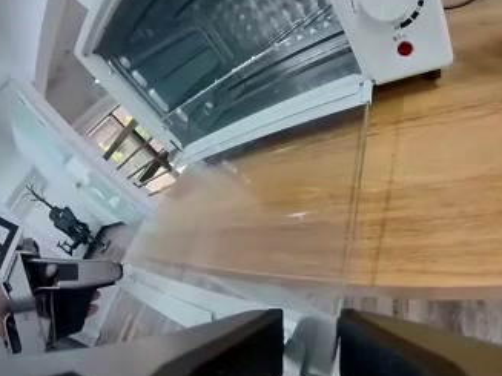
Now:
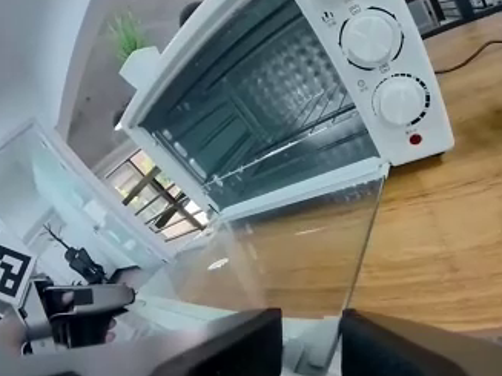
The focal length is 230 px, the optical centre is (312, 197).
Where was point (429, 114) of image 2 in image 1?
[422, 15]
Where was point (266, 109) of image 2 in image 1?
[241, 38]
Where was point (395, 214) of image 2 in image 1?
[377, 138]
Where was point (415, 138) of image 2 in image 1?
[404, 48]
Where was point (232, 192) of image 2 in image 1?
[198, 128]
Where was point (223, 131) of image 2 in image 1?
[191, 61]
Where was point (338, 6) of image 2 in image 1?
out of view
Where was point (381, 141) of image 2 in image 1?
[363, 51]
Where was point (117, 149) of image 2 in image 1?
[98, 103]
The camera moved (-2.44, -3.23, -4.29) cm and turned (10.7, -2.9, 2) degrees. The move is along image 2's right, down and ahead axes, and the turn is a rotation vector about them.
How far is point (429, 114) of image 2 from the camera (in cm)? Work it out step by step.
Match in image 1: (422, 15)
Lens distortion: too large to triangulate
Depth by eye: about 19.8 cm
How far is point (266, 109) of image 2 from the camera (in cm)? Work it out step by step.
Match in image 1: (241, 38)
Lens distortion: too large to triangulate
Depth by eye: about 51.0 cm
